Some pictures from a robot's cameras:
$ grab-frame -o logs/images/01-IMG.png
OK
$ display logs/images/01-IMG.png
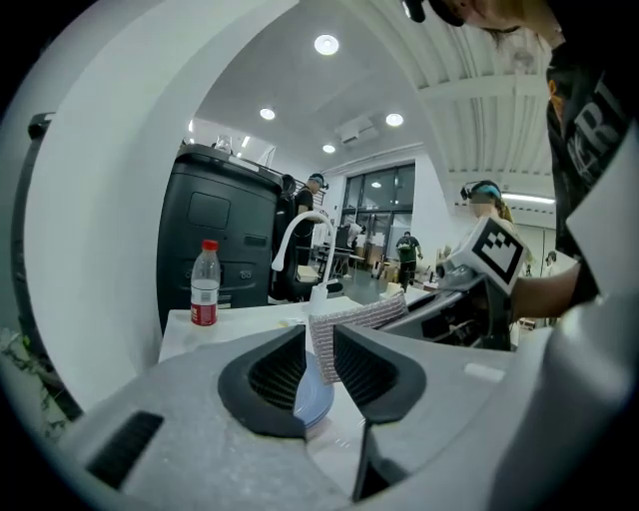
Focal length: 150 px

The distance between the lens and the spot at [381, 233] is 5.17 metres.
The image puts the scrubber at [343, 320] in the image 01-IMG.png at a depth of 0.16 metres.
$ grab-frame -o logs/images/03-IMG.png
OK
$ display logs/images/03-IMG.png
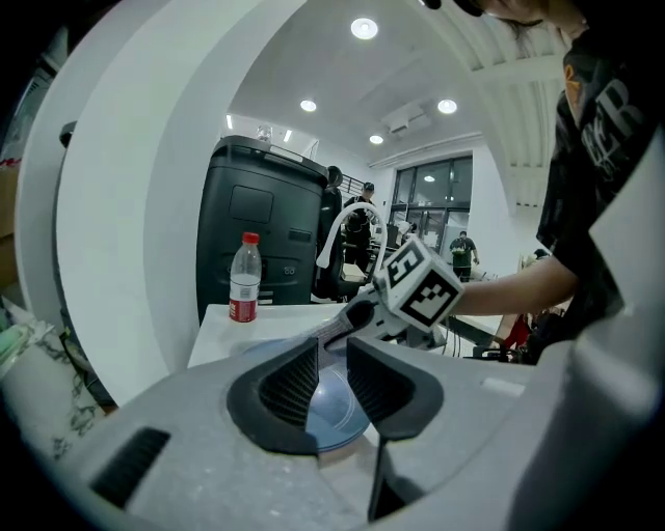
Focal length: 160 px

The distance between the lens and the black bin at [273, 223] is 0.59 metres.
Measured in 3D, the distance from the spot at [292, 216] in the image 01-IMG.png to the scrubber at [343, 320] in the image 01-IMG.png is 0.80 metres.
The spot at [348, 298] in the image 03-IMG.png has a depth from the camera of 1.06 metres.
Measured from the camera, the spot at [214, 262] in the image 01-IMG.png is 0.29 metres away.
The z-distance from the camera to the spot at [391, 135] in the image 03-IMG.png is 4.35 metres.
